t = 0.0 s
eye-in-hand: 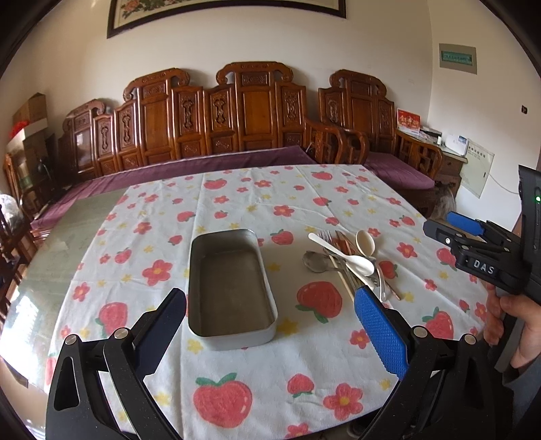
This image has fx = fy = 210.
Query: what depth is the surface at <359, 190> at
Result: Roughly 649 mm
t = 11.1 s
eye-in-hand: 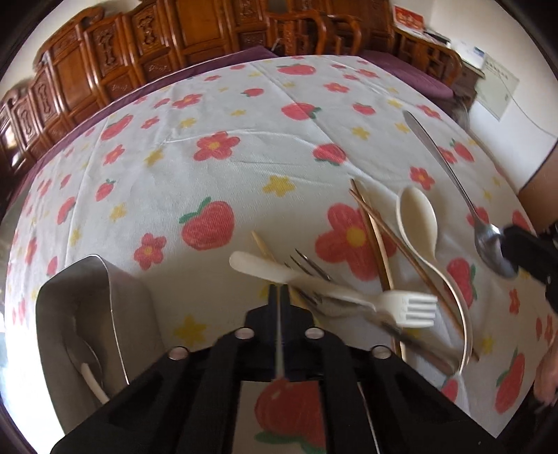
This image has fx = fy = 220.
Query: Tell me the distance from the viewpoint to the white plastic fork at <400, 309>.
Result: Roughly 117 mm
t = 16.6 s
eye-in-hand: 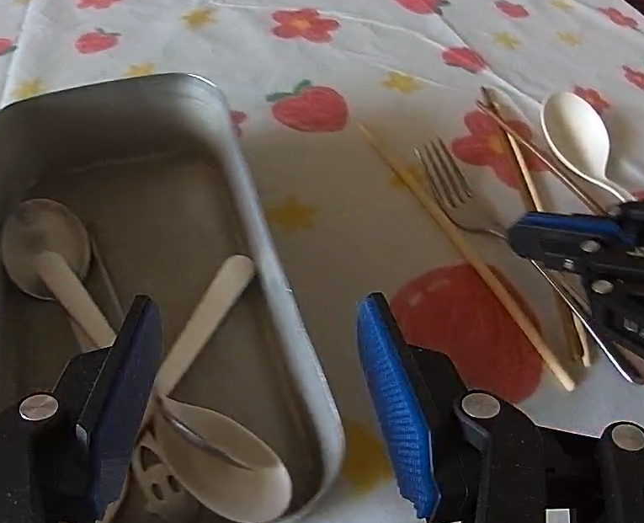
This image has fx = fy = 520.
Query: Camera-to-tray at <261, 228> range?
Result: Roughly 192 mm
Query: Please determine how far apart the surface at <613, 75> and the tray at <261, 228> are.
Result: Roughly 383 mm
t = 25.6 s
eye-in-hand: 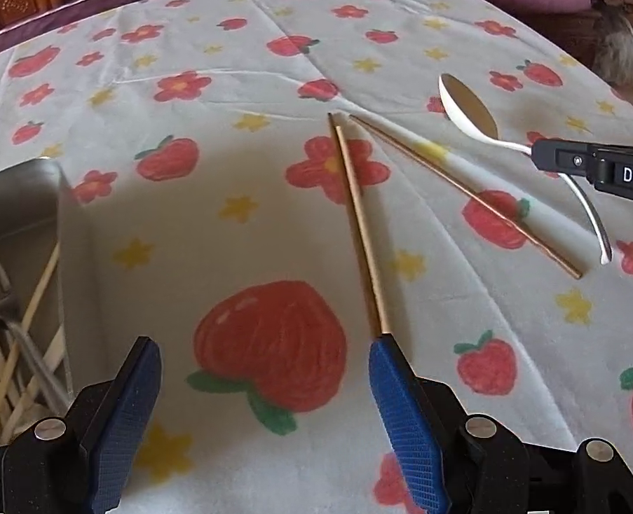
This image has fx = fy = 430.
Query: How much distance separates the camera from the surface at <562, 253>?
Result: Roughly 250 mm
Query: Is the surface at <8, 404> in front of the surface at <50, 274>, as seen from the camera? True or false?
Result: True
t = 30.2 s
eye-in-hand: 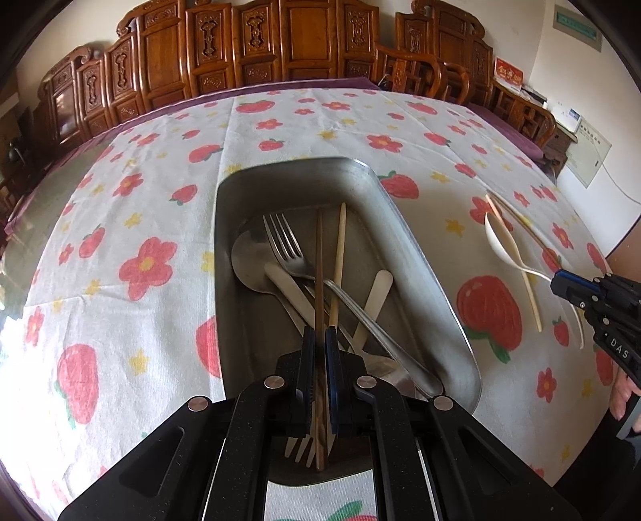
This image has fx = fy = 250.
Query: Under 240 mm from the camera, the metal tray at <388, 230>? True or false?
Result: True
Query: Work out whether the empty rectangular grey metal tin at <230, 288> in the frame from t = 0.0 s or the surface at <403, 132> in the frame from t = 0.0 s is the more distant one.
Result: The surface at <403, 132> in the frame from t = 0.0 s
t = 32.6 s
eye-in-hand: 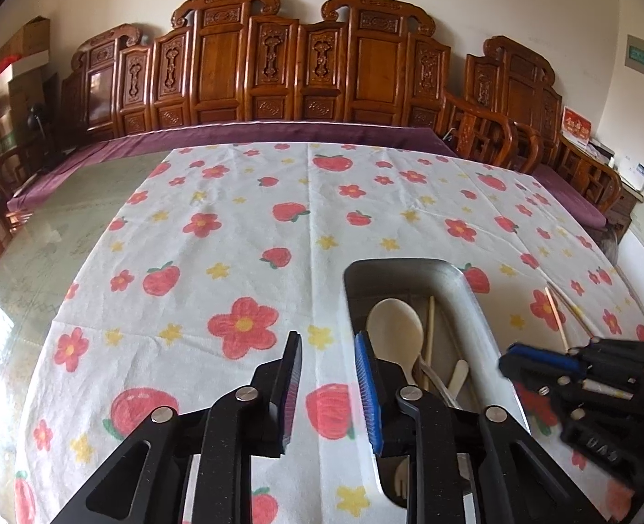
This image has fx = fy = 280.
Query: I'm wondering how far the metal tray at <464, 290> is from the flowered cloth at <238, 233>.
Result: Roughly 279 mm
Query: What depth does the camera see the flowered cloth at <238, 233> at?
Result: Roughly 360 mm
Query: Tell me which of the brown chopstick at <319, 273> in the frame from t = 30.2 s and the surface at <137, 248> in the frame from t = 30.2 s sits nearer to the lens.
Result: The brown chopstick at <319, 273> in the frame from t = 30.2 s
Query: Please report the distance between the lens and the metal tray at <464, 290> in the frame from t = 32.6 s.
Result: Roughly 245 mm
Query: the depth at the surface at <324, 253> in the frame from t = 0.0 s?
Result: Roughly 421 mm
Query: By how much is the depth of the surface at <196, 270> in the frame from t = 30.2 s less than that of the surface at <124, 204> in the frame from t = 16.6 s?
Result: 63 mm
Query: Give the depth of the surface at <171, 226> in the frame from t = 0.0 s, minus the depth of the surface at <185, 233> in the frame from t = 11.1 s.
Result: 321 mm
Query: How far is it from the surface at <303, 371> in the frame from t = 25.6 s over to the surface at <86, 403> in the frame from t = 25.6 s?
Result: Roughly 135 mm
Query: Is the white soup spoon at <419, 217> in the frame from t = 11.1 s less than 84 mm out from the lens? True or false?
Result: False
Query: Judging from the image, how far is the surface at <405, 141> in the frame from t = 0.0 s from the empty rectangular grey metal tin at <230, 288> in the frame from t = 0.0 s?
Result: Roughly 1669 mm
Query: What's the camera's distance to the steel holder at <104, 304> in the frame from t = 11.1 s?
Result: Roughly 142 mm
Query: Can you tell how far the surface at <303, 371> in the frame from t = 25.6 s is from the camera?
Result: Roughly 210 mm
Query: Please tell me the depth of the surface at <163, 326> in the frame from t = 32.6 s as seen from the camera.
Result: Roughly 250 mm
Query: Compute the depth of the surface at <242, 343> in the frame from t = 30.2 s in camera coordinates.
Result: Roughly 154 mm
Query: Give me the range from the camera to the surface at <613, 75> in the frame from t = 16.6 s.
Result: Roughly 394 mm
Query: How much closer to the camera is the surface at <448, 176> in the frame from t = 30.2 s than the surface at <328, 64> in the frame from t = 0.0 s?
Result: 852 mm
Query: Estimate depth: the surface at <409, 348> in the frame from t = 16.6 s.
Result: Roughly 103 mm
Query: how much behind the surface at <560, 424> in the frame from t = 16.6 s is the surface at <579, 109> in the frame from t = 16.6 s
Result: Roughly 103 mm
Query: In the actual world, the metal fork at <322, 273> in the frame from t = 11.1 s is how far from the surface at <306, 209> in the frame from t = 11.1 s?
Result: Roughly 57 mm
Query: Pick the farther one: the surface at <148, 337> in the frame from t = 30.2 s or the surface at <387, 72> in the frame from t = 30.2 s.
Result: The surface at <387, 72> in the frame from t = 30.2 s
